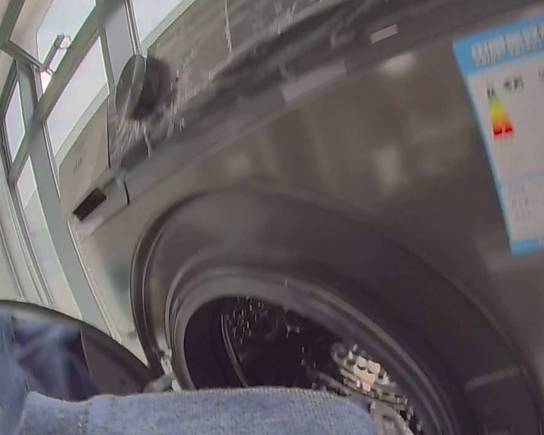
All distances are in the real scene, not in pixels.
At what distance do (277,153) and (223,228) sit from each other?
8.7cm

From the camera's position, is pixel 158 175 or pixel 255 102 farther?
pixel 158 175

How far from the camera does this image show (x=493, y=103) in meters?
0.120

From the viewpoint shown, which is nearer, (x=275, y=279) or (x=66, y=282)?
(x=275, y=279)

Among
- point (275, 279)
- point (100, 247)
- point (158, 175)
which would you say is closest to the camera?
point (275, 279)

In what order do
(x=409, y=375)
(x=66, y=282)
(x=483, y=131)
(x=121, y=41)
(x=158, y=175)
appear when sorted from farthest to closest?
1. (x=66, y=282)
2. (x=121, y=41)
3. (x=158, y=175)
4. (x=409, y=375)
5. (x=483, y=131)

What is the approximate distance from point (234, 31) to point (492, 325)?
237mm

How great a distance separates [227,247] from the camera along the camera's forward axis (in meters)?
0.266

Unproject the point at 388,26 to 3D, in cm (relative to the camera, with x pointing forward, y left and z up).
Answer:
(14.0, -5.4, 9.7)

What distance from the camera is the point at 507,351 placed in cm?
14.0

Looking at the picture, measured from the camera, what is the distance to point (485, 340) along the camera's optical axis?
149 millimetres

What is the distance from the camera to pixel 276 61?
18.1 cm

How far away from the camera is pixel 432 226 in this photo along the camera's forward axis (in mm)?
153

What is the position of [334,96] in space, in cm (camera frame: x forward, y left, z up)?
(16.9, -3.2, 6.7)

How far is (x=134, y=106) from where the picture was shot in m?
0.256

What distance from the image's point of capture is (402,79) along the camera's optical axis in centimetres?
14.4

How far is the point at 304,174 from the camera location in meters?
0.194

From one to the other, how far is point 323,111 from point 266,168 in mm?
55

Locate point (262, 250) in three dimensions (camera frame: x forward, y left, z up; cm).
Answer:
(24.3, 0.8, -2.5)

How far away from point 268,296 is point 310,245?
5.6 centimetres

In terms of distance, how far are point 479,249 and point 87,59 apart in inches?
93.85

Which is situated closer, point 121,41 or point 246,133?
point 246,133

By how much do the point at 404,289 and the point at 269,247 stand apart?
0.336ft
